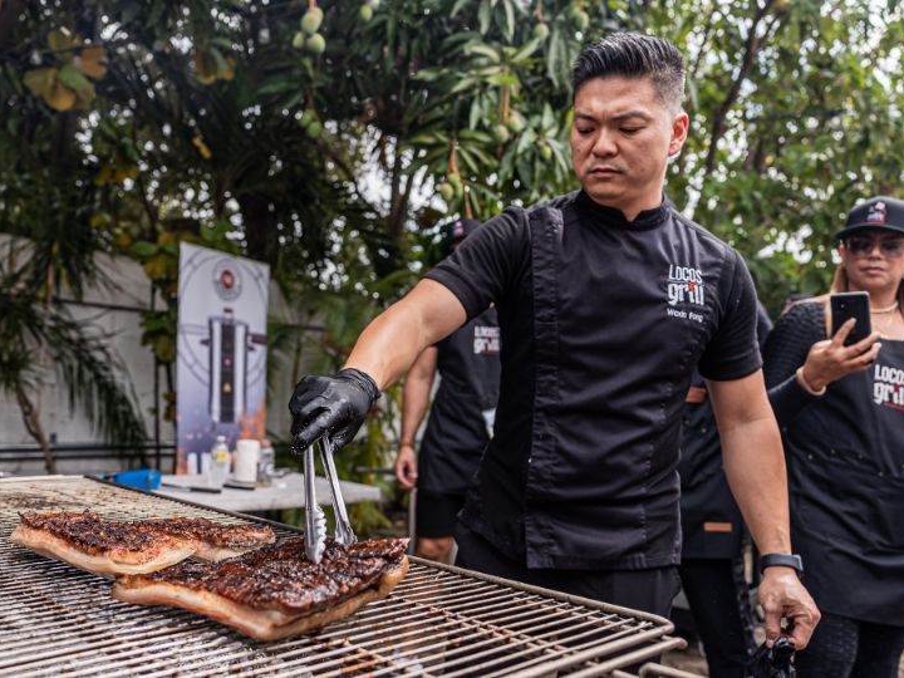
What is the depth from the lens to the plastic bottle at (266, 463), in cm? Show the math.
Edges: (266, 440), (266, 486)
Real size parallel to the image plane ~ 30.1 cm
Size in pixels = 486 - 440 = 46 px
Focal length ~ 850 px
Distance = focal length * real size / size in pixels = 850 * 30.1 / 46 = 556.2 cm
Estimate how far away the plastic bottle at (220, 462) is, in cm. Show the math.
Edges: (222, 435), (218, 489)
Real size parallel to the image plane ~ 35.0 cm
Size in pixels = sqrt((222 - 218)**2 + (489 - 435)**2) = 54 px
Distance = focal length * real size / size in pixels = 850 * 35.0 / 54 = 550.9 cm
